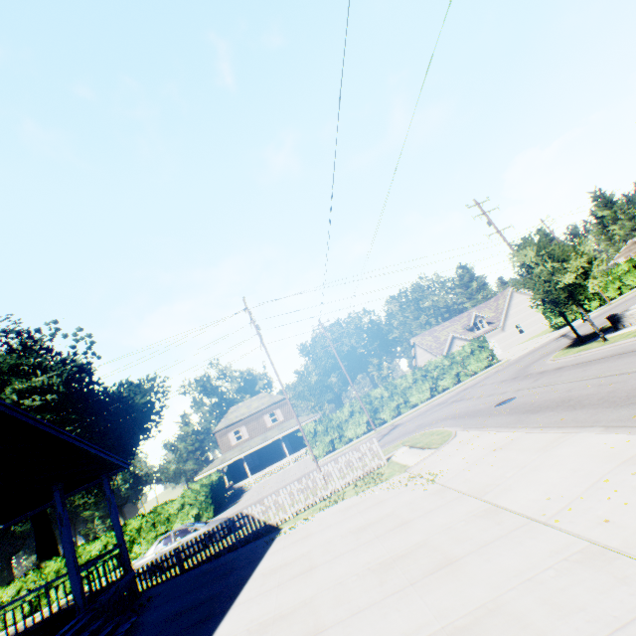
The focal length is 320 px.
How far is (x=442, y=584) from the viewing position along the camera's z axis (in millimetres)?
5004

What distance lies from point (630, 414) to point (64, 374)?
57.4 metres

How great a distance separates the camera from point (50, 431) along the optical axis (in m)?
9.26

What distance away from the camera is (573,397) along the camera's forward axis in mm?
11164

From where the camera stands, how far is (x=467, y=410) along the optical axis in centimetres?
1800

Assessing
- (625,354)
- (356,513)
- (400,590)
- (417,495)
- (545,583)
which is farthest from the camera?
(625,354)

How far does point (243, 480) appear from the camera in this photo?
37.8 metres

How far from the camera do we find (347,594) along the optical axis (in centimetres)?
579

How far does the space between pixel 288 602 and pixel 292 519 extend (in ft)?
28.2

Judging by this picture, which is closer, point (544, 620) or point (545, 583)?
point (544, 620)

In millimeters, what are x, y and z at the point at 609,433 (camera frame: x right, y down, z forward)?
(6750, 2679, 7359)

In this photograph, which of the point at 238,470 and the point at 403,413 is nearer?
the point at 403,413

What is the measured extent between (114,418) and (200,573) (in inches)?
2037

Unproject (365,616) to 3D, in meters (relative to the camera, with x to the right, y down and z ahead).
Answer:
(0.74, 4.69, 5.00)

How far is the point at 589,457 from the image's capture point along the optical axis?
671 centimetres

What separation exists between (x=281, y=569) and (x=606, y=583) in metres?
6.87

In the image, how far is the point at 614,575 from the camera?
389cm

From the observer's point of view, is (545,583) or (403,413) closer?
(545,583)

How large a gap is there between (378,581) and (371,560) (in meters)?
0.91

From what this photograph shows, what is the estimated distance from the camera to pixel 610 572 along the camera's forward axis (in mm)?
3955

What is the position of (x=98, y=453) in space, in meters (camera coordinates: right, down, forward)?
(-7.56, 4.68, 10.98)

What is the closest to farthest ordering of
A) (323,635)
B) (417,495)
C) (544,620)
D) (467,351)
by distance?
(544,620)
(323,635)
(417,495)
(467,351)

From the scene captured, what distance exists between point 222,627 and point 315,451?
80.0 ft
